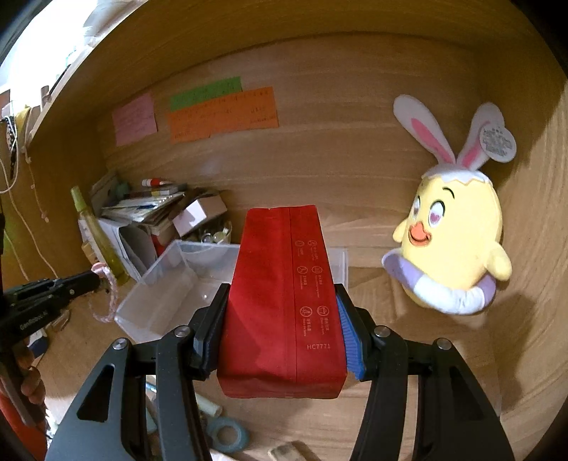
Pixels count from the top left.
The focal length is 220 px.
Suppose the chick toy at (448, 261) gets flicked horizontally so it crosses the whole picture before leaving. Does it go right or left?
left
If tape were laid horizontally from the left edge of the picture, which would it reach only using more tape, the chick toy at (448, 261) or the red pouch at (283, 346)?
the chick toy
